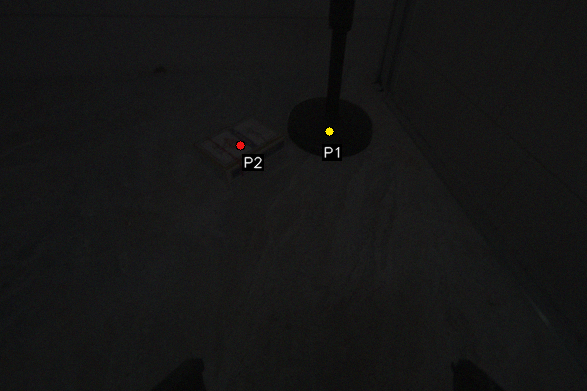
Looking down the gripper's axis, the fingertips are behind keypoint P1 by 28.9 centimetres.
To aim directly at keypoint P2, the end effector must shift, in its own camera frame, up.
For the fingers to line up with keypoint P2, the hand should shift 10.3 centimetres to the left.
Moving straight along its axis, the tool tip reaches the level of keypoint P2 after 24.2 centimetres.
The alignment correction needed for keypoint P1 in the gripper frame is 0.2 centimetres to the right and 3.7 centimetres up.
